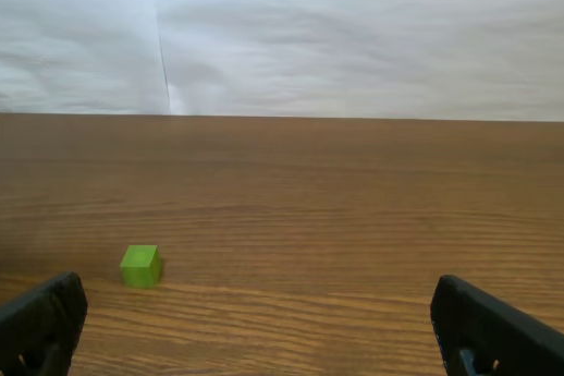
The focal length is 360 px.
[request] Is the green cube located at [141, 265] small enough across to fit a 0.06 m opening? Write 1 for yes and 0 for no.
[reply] 1
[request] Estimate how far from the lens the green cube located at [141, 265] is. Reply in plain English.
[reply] Its depth is about 0.305 m.
